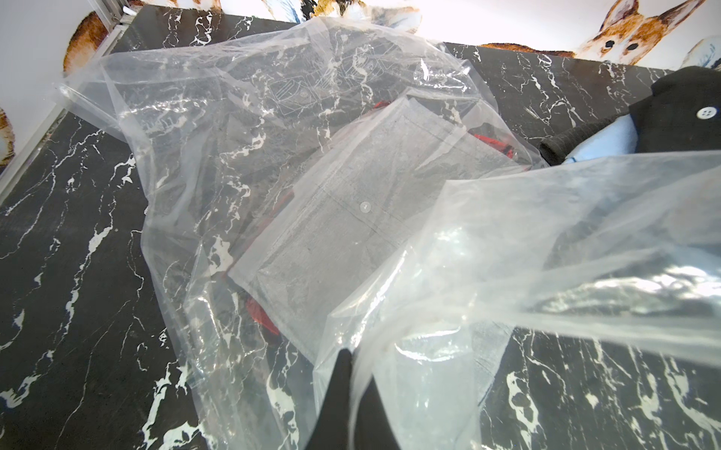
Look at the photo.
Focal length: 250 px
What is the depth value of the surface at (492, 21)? 45.4 centimetres.
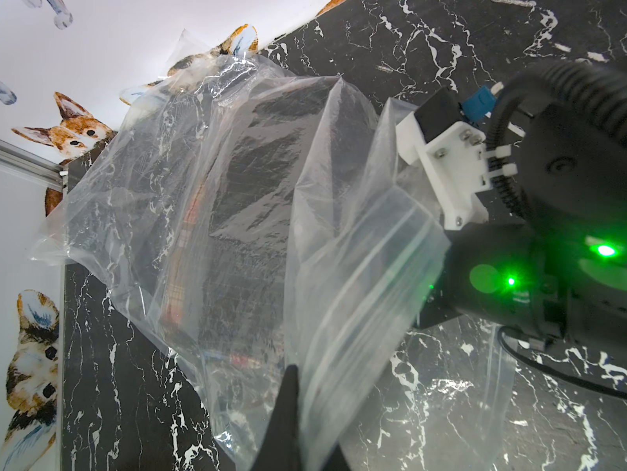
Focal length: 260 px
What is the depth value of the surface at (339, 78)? 39.8 centimetres.
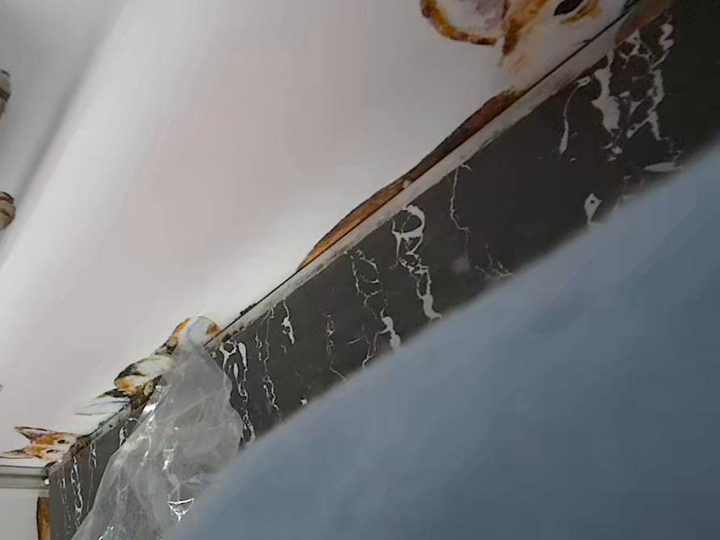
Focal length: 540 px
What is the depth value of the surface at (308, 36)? 34.8 centimetres.
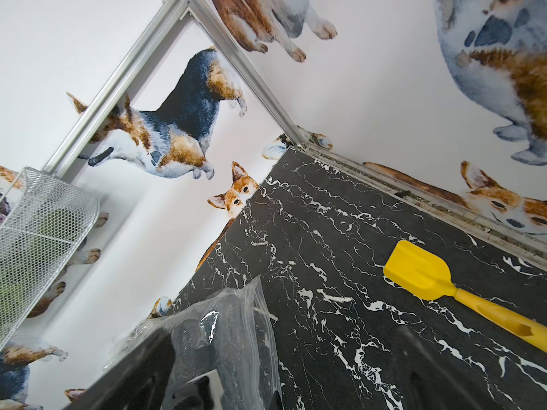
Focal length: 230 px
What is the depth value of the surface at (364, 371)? 35.2 centimetres.
